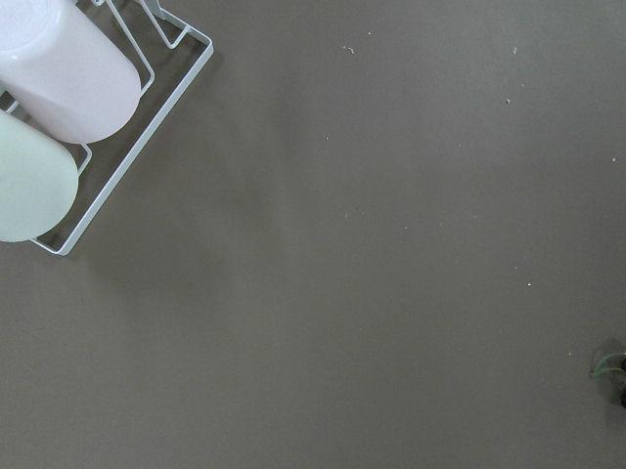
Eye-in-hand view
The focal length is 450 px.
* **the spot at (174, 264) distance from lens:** 38.1cm.
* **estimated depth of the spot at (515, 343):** 39.9cm.
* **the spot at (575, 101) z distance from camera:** 44.4cm.
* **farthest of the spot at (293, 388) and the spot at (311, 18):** The spot at (311, 18).
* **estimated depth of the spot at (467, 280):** 40.3cm.
